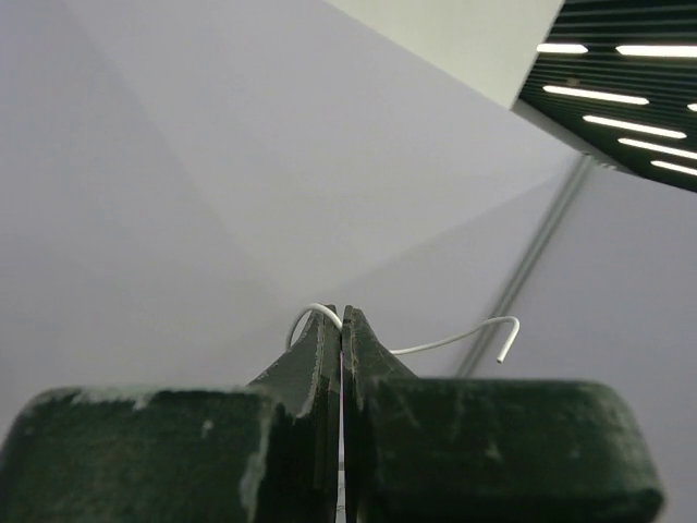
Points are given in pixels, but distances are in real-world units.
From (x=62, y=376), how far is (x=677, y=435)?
108.6 cm

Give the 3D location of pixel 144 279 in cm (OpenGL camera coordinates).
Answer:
(-35.2, -2.7, -72.9)

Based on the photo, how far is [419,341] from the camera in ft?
3.413

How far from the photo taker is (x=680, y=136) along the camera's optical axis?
3740 mm

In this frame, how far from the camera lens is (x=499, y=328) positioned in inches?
43.19

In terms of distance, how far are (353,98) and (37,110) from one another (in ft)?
1.509

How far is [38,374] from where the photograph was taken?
731 millimetres

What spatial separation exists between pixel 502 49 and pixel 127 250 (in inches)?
32.63

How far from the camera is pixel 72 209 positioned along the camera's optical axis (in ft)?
2.105

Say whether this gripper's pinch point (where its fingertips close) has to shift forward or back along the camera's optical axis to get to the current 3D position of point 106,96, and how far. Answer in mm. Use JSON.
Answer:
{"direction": "forward", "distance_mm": 443}

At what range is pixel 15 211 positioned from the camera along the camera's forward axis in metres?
0.616

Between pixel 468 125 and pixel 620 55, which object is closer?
pixel 468 125

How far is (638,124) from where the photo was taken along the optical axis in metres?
3.940

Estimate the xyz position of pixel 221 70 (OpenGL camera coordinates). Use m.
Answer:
(-0.189, 0.286, -0.628)

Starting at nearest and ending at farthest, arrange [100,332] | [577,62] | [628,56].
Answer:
1. [100,332]
2. [628,56]
3. [577,62]

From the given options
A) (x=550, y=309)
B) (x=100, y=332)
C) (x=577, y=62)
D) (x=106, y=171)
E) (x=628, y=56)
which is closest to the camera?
(x=106, y=171)

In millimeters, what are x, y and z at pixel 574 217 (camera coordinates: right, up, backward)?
(516, 107, -974)

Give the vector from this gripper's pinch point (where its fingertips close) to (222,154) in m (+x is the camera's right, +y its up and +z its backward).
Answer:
(-0.200, 0.194, -0.535)

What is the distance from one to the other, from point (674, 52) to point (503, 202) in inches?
106.51

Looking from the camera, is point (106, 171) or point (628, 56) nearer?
point (106, 171)

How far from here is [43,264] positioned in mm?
659

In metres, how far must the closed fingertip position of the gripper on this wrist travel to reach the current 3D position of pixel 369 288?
0.766

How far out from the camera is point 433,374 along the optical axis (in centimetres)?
113.5

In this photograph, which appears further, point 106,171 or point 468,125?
point 468,125

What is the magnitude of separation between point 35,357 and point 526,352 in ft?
3.290

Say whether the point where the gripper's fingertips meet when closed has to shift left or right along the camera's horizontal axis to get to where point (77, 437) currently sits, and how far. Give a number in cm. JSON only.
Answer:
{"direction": "left", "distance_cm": 1.7}

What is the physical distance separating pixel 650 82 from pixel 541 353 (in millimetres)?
3206
